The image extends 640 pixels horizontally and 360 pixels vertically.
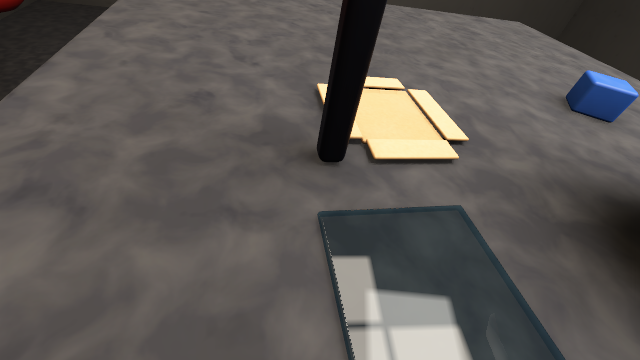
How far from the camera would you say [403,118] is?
1.134ft

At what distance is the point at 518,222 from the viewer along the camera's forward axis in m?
0.253

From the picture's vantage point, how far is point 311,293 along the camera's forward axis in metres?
0.179

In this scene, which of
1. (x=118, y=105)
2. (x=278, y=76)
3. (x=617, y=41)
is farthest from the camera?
(x=617, y=41)

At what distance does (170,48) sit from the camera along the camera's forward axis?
399mm

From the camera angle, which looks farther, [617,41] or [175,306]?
[617,41]

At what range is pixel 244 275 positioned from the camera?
7.12 inches

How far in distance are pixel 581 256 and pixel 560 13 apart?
182.01 inches

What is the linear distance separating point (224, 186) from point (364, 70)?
0.141 meters

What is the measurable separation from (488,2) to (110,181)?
161.22 inches

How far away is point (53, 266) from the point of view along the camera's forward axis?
167 millimetres

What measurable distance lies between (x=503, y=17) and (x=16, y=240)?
4.362 m

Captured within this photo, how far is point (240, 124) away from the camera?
0.970ft

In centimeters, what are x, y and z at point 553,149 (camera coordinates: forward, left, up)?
(35.7, -29.1, 3.8)

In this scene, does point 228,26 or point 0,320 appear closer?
point 0,320

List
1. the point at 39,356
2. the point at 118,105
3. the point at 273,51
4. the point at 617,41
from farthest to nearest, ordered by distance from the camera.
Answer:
the point at 617,41, the point at 273,51, the point at 118,105, the point at 39,356

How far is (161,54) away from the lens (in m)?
0.382

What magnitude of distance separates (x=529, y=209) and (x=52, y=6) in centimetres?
360.6

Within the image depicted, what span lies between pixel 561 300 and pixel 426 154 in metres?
0.156

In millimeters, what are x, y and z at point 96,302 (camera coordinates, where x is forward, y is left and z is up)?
(157, 123, -67)

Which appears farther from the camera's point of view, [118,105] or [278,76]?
[278,76]

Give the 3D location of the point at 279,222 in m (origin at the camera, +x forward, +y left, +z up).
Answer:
(0.214, 0.030, -0.032)

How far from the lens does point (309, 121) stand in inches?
12.56
